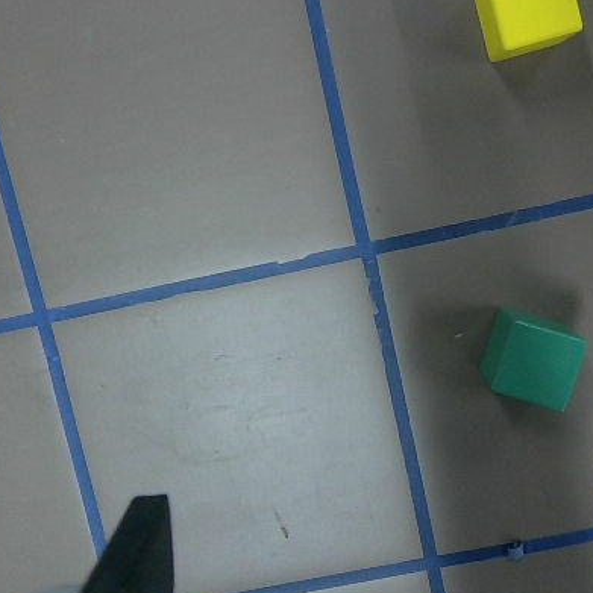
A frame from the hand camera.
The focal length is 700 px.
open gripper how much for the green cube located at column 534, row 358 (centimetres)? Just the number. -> 6.3
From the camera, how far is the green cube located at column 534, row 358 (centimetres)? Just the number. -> 45.4
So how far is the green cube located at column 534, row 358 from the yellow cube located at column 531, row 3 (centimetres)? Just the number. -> 22.2
